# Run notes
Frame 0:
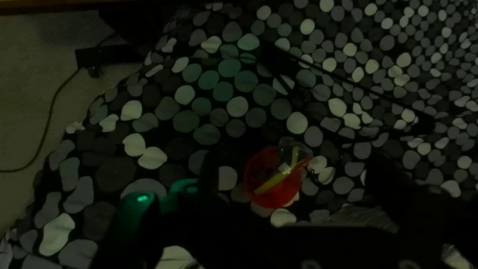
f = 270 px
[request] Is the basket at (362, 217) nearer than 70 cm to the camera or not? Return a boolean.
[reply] True
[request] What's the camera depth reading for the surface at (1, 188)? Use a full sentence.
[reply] The camera is separated from the surface at (1, 188) by 127 cm.
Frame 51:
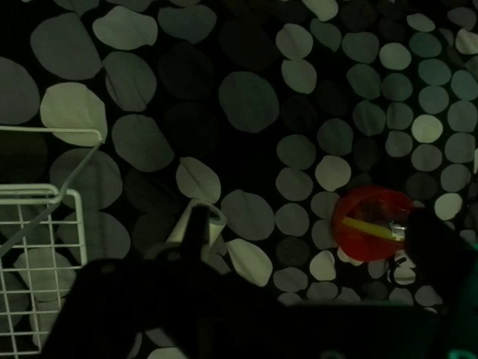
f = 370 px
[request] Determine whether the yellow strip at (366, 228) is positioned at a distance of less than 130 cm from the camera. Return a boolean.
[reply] True
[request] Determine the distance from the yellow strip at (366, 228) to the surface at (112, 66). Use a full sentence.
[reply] The distance separating the yellow strip at (366, 228) and the surface at (112, 66) is roughly 42 cm.
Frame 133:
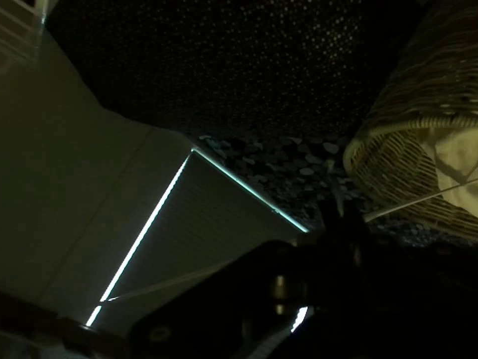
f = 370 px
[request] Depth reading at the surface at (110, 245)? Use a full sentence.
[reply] The distance between the lens and the surface at (110, 245) is 115 cm.
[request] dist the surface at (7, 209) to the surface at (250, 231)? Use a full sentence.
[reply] The surface at (250, 231) lies at a distance from the surface at (7, 209) of about 76 cm.
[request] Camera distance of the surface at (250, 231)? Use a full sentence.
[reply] Along the camera's viewing axis, the surface at (250, 231) is 138 cm out.
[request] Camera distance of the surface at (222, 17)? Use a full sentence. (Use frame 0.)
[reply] Relative to the camera, the surface at (222, 17) sits at a depth of 58 cm.
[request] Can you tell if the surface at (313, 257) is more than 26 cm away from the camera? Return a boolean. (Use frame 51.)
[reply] True
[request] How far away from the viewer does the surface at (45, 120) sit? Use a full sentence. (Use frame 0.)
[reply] From the lens, the surface at (45, 120) is about 128 cm away.
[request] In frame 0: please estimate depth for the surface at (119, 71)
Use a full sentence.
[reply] Seen from the camera, the surface at (119, 71) lies at a depth of 129 cm.
